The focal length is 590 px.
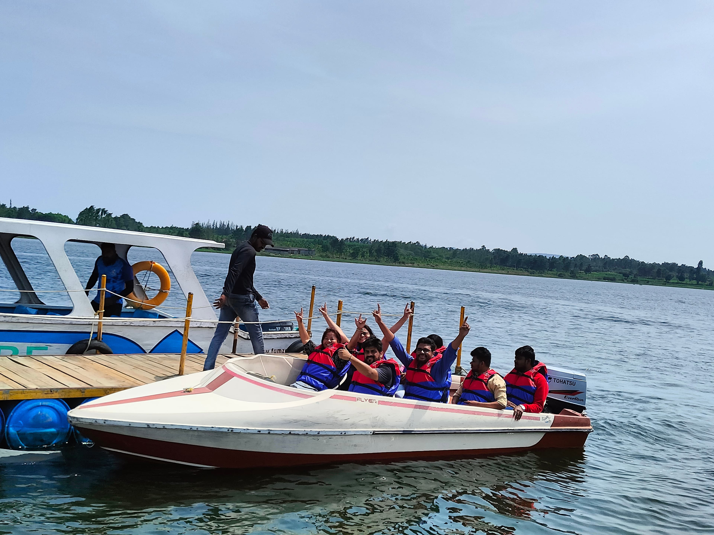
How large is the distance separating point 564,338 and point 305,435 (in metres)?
21.3

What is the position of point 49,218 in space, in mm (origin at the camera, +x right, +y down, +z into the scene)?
(-19374, -3078, 37000)

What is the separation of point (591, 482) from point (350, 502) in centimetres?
374

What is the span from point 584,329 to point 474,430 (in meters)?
24.9

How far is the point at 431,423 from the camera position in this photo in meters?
7.07

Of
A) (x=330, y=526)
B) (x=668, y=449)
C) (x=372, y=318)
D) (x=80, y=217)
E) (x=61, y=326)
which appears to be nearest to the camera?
(x=330, y=526)

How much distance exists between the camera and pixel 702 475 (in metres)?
8.62

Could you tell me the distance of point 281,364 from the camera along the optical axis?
746 centimetres

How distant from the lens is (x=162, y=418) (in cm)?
573

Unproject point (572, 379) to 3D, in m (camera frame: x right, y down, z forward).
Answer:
(3.38, 1.75, 9.18)

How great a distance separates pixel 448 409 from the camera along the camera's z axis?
7.21 m

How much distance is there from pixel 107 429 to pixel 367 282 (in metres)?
52.9

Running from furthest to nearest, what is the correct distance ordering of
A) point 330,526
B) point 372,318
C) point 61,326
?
point 372,318 → point 61,326 → point 330,526

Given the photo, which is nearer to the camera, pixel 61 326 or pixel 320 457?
pixel 320 457

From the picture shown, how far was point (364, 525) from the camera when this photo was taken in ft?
18.3

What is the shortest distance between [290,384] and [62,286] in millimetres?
6362

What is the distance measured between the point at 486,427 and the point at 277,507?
10.1 feet

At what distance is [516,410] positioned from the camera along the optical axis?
7727 mm

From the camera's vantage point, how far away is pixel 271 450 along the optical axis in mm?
6246

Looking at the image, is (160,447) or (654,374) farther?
(654,374)

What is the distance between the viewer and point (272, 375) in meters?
7.39

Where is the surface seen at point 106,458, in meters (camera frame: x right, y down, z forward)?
(-2.73, 2.08, 6.39)
